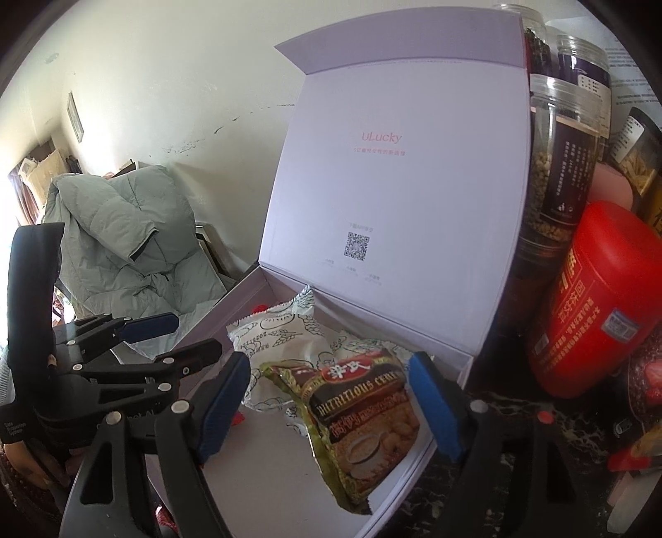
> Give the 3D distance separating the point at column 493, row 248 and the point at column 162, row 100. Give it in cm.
about 77.8 centimetres
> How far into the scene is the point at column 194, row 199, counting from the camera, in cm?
about 67.6 centimetres
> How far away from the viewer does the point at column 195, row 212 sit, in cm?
about 72.4 centimetres
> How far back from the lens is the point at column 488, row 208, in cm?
about 13.4 centimetres
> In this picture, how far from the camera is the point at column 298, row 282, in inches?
about 9.3 inches
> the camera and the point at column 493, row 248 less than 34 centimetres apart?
yep
